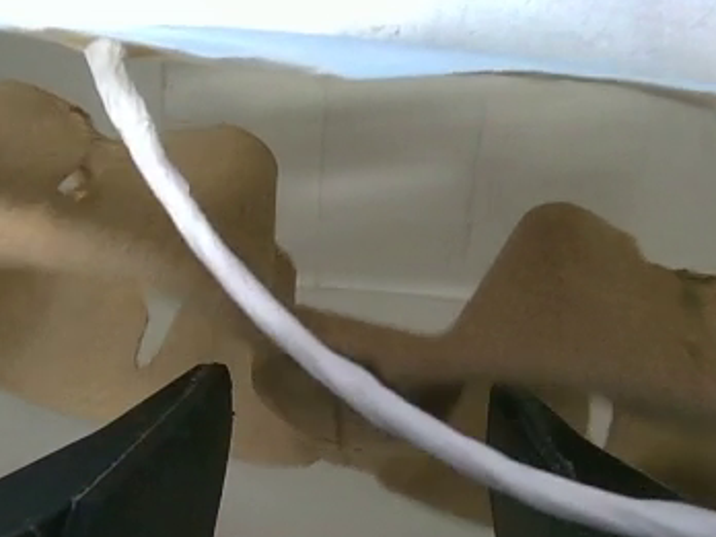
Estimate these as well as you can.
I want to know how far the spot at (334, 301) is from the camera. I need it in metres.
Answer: Approximately 0.375 m
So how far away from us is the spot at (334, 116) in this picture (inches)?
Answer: Approximately 13.7 in
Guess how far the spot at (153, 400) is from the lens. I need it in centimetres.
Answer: Approximately 12.5 cm
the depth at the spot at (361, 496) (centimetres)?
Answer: Approximately 40.4 cm
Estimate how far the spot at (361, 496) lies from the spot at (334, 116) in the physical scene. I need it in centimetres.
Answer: Approximately 18.8 cm
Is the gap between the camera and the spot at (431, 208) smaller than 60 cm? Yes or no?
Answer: Yes
